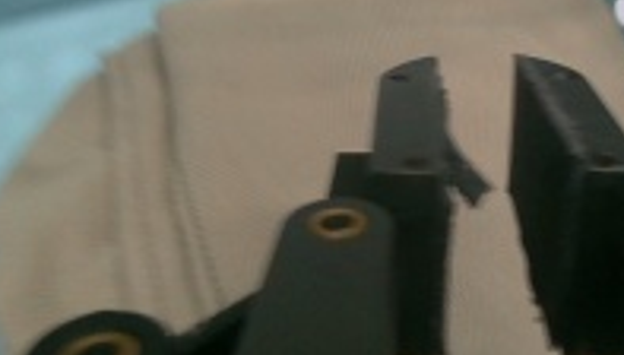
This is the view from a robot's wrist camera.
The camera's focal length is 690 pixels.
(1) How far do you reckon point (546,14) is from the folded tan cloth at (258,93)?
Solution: It's about 9.1 centimetres.
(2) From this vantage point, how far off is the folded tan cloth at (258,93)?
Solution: About 20.0 centimetres from the camera.
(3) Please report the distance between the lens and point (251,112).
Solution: Close to 19.8 centimetres.
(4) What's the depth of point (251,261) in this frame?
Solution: 18.7 centimetres or so.
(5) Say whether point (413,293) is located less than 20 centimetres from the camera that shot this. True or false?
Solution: true
